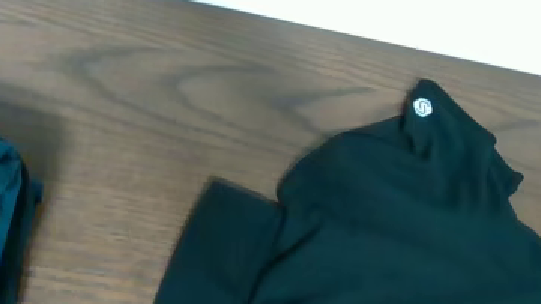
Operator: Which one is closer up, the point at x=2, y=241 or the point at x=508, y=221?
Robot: point at x=2, y=241
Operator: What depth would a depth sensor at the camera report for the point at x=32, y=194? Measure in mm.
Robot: 331
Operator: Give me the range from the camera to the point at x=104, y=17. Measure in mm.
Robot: 475
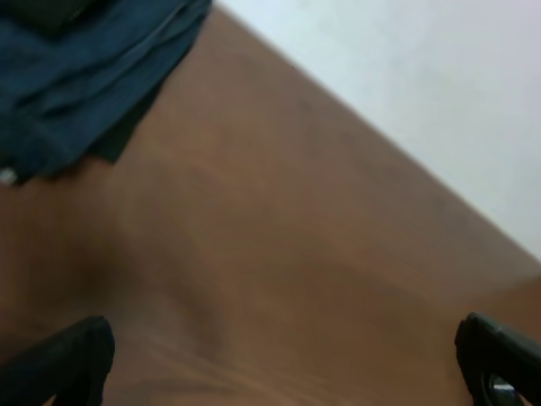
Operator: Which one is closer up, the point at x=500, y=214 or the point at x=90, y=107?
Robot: point at x=90, y=107
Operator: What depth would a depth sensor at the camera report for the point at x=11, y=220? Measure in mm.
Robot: 253
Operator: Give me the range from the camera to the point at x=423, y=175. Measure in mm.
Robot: 738
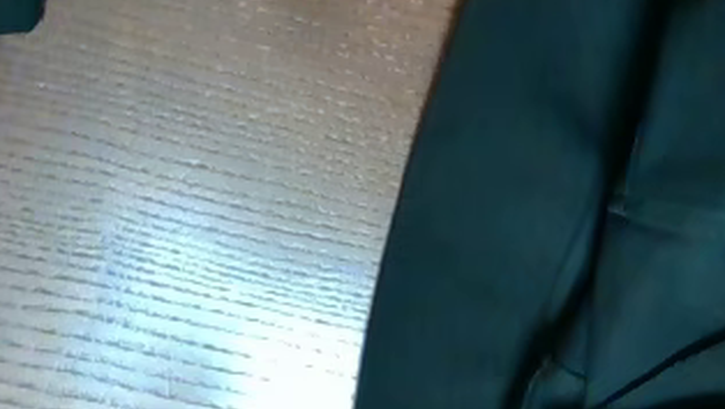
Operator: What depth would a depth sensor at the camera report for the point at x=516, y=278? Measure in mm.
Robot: 252
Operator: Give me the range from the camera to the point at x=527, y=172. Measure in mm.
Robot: 243
